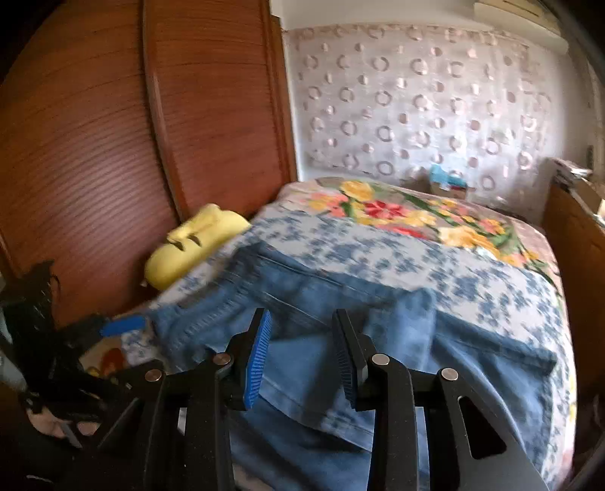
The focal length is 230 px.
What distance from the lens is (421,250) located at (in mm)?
388

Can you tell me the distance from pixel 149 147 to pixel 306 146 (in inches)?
70.43

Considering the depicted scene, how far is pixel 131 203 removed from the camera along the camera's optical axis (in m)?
0.645

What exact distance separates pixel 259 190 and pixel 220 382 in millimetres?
1221

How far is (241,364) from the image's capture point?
0.074m

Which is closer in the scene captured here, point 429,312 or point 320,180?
point 429,312

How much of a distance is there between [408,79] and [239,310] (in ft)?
6.694

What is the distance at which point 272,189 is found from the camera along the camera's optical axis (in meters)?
1.292

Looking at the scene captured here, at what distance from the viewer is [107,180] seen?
54.1 centimetres

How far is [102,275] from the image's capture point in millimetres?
600

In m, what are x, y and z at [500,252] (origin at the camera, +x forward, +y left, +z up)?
(0.758, -0.886, 0.037)

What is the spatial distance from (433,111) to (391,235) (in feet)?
5.607

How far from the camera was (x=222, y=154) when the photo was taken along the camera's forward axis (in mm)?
927

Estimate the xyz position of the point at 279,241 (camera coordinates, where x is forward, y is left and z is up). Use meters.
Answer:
(0.457, 0.038, 0.038)

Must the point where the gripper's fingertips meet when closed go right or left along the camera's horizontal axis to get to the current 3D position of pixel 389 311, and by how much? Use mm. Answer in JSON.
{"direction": "right", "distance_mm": 105}

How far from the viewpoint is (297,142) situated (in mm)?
2173

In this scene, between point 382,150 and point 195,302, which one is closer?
point 195,302

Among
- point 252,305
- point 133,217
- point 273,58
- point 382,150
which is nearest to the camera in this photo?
point 252,305

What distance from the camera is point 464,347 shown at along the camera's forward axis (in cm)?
22.3

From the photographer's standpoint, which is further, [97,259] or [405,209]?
[405,209]

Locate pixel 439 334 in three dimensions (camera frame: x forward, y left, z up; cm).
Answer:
(24.0, -17.1, -9.0)

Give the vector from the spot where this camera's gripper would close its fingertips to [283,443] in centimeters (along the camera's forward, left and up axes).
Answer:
(3.5, 1.5, -12.6)

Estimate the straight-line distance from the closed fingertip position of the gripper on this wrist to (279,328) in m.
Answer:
0.153

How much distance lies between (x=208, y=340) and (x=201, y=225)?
1.677 ft

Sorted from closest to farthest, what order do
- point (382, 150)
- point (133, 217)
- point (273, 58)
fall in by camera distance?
1. point (133, 217)
2. point (273, 58)
3. point (382, 150)

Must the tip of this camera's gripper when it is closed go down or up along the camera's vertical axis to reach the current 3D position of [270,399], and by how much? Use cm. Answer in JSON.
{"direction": "down", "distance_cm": 9.9}

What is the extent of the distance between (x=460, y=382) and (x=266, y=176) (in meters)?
1.284
